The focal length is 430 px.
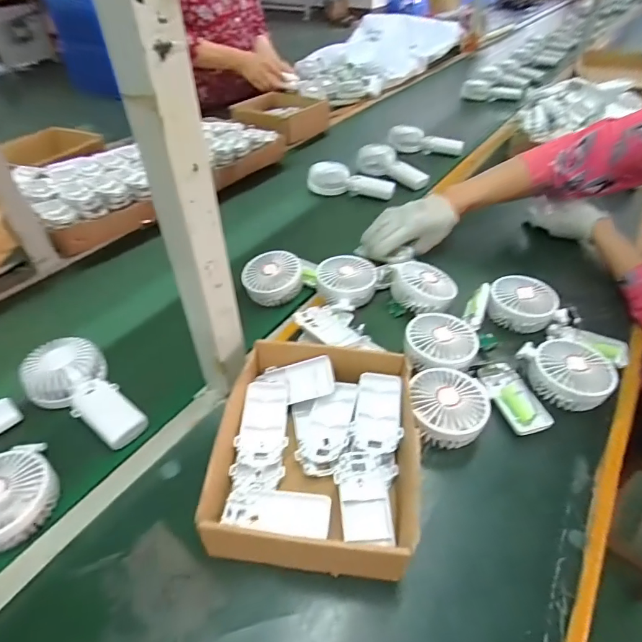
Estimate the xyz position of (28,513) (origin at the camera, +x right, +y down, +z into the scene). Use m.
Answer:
(-0.269, 0.177, 0.398)

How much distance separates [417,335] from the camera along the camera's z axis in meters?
0.542

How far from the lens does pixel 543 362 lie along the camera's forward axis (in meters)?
0.513

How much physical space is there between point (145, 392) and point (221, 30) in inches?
44.84

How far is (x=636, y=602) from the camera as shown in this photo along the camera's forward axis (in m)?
0.960

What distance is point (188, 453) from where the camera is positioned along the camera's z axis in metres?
0.454

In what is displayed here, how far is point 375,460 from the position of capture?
429 millimetres

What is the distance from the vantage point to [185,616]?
0.359 m

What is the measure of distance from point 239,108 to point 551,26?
185.6 cm

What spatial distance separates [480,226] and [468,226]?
25 millimetres

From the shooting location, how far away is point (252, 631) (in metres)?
0.356

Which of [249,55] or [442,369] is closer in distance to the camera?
[442,369]

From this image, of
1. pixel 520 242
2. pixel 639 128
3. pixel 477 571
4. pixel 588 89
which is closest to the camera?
pixel 477 571

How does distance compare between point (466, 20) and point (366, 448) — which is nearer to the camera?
point (366, 448)

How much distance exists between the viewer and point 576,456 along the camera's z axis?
1.539ft

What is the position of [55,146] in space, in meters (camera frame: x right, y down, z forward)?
(-0.622, -0.410, 1.016)

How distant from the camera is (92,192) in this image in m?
0.745

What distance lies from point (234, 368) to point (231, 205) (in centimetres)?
50.6

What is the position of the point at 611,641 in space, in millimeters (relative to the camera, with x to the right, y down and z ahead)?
(649, 716, 965)

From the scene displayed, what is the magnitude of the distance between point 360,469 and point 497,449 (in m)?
0.159

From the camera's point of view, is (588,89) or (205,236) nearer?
(205,236)

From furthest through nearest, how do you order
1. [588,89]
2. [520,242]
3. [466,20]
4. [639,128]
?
[466,20] > [588,89] > [520,242] > [639,128]

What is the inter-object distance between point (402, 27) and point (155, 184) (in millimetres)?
1674
